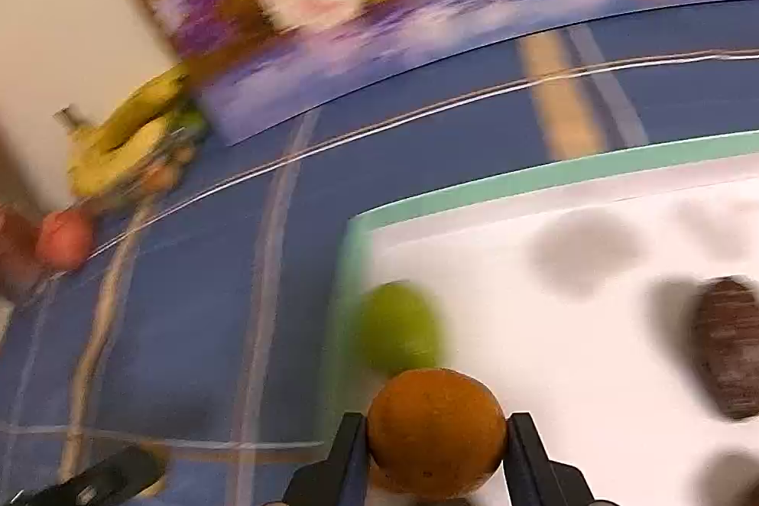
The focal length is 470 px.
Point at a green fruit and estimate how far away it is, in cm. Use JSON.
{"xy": [397, 320], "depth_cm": 20.3}
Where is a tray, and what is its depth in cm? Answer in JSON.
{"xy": [563, 275], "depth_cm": 21.9}
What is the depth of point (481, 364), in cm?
21.4
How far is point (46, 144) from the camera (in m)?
0.476
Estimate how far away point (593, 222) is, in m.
0.225
